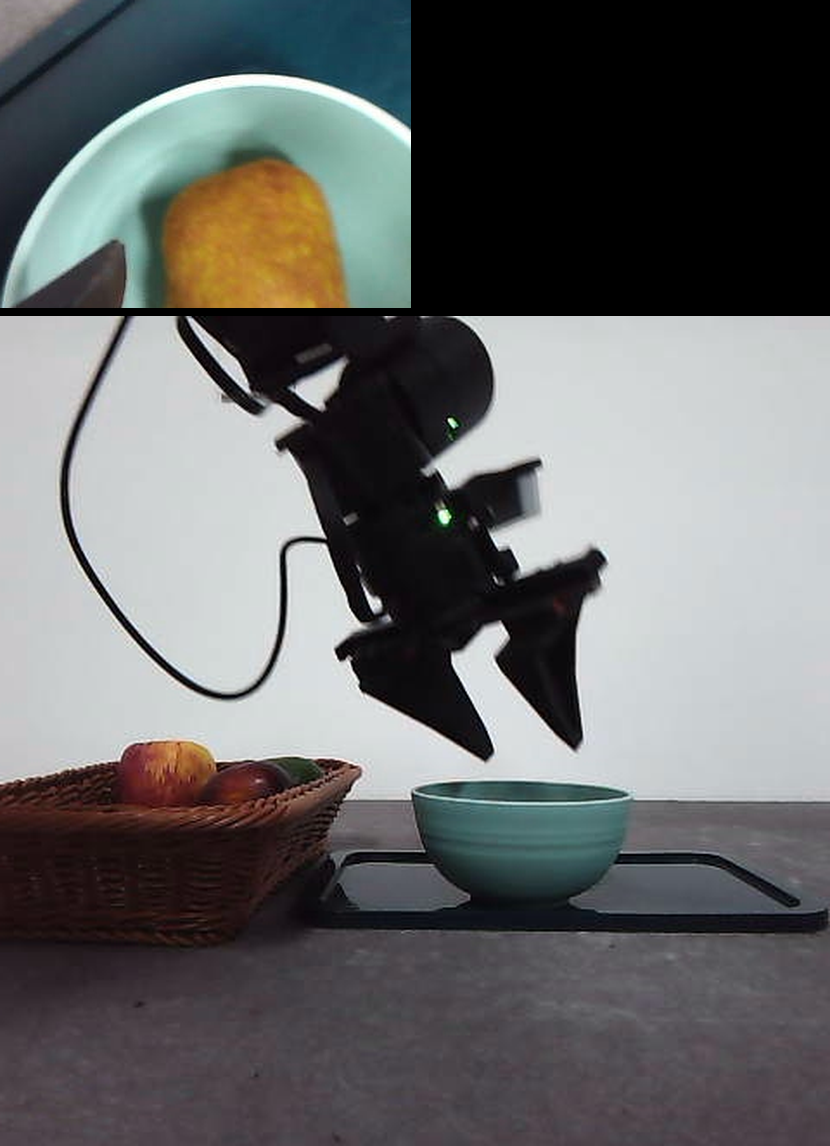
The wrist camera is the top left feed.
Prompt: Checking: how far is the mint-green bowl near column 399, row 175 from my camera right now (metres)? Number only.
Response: 0.173

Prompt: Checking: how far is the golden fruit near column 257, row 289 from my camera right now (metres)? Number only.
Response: 0.164

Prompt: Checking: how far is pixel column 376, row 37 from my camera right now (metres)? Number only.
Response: 0.229

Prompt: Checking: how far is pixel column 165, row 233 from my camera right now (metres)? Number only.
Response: 0.185

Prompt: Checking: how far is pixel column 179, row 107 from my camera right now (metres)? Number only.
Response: 0.168

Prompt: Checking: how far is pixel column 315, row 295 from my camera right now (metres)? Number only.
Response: 0.165

